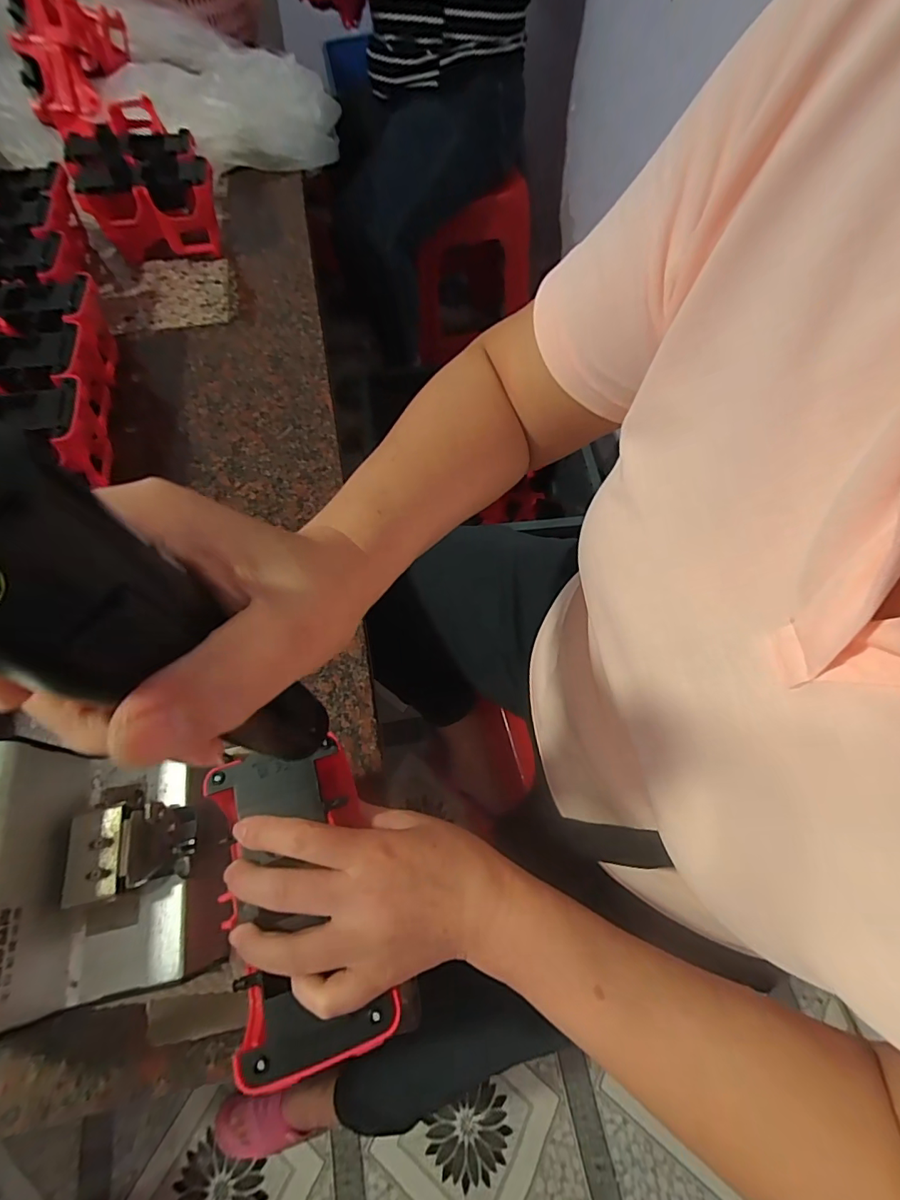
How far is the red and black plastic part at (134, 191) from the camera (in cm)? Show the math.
Edges: (142, 96), (142, 265)
Physical span ≈ 22.0 cm
Apparent span = 265 − 96 = 169 px
Focal length ≈ 490 px
Distance = focal length × physical span ÷ apparent span = 490 × 22.0 ÷ 169 = 63.8 cm
